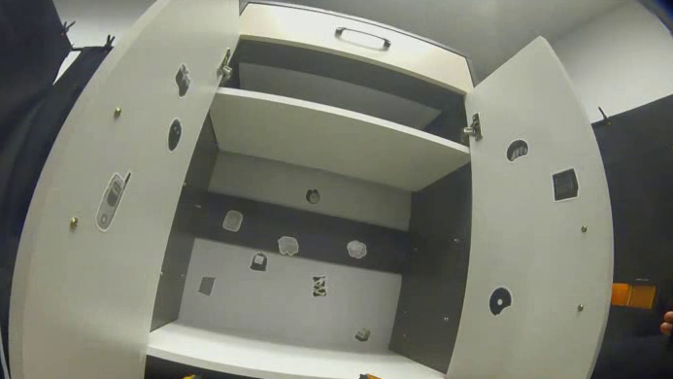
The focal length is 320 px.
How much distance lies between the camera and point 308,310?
66.7 cm

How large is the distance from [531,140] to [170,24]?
0.50m

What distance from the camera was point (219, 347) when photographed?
0.43 meters

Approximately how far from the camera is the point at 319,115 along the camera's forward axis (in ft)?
1.77

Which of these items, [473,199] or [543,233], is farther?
[473,199]

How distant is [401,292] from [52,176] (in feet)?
2.44

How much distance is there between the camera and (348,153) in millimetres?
661

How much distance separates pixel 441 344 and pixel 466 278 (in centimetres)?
14.7

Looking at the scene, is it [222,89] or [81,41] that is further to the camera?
[81,41]

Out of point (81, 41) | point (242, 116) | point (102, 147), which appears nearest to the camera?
point (102, 147)

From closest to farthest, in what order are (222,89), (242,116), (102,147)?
1. (102,147)
2. (222,89)
3. (242,116)

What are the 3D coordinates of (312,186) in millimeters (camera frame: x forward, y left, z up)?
(755, 58, 10)

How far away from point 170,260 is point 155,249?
0.506 feet

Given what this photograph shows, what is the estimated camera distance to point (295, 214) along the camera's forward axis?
722 mm

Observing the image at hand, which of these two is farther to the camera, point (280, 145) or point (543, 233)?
point (280, 145)

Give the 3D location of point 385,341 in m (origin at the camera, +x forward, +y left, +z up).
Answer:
(0.694, -0.138, -0.427)

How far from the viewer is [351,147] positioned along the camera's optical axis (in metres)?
0.64

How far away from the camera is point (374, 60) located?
0.59 m

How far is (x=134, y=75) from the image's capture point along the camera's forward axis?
0.20 meters

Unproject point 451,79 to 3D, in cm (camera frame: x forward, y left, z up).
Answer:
(62.6, -26.3, 28.3)

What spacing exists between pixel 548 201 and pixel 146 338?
585mm

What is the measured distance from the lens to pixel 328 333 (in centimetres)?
66.6

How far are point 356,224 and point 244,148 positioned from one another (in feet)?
1.11
